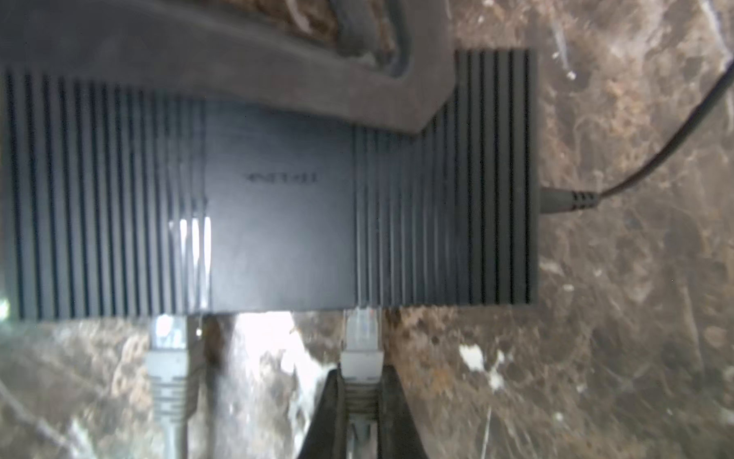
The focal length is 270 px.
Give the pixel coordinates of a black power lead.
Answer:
(572, 199)

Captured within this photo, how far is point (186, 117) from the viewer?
6.7 cm

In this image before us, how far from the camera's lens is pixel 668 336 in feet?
0.355

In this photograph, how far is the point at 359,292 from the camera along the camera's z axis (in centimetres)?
7.1

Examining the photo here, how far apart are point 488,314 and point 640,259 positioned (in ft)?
0.205

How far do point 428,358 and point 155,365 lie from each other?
0.294ft

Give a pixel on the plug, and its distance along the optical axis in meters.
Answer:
(361, 352), 0.086 meters

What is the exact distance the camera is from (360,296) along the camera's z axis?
0.234ft

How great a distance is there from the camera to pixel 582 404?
0.352ft

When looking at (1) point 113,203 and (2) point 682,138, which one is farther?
(2) point 682,138

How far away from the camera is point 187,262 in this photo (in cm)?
6.9

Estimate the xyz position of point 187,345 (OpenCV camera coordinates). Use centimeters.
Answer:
(-5.5, 3.3, 8.4)

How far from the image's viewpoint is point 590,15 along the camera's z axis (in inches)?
4.01

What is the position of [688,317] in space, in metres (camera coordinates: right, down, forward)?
(0.125, 0.032, 0.108)

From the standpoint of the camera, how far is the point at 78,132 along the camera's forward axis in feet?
0.213

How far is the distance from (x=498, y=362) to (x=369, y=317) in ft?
0.184

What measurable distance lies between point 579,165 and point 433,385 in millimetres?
95

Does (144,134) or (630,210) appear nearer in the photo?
(144,134)

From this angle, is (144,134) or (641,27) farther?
(641,27)
